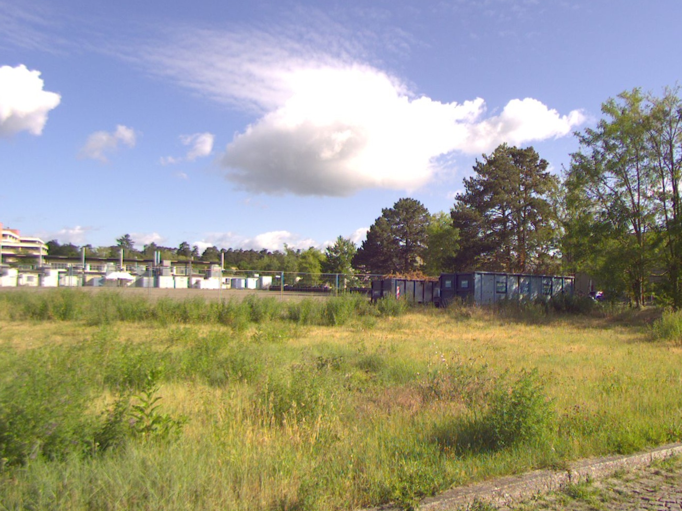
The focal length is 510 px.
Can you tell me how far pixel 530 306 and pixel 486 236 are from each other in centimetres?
3963

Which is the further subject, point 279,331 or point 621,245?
point 621,245

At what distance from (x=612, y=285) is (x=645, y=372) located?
1408 centimetres

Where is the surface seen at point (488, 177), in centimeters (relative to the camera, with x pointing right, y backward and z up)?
(1766, -6008, 900)

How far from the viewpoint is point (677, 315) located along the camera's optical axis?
511 inches

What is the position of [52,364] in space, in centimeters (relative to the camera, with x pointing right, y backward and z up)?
(-331, -635, -123)

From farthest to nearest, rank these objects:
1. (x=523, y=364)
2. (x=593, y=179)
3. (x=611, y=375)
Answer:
(x=593, y=179)
(x=523, y=364)
(x=611, y=375)

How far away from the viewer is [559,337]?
1284 cm

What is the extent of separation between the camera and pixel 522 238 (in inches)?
2363

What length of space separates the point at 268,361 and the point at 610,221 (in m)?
20.5

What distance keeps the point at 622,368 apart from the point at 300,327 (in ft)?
28.9

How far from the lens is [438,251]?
7629 centimetres

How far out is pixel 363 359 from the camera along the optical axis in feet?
30.2

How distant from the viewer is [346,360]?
9.23 m

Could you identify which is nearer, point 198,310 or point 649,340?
point 649,340

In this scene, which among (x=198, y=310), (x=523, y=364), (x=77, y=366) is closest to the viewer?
(x=77, y=366)

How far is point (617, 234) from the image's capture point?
21.6m

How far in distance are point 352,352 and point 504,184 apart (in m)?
55.5

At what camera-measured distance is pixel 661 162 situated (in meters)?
19.4

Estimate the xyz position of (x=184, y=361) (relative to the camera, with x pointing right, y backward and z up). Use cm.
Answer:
(-220, -759, -146)

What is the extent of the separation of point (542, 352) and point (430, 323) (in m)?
6.09

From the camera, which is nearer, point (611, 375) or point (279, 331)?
point (611, 375)

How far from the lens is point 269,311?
651 inches
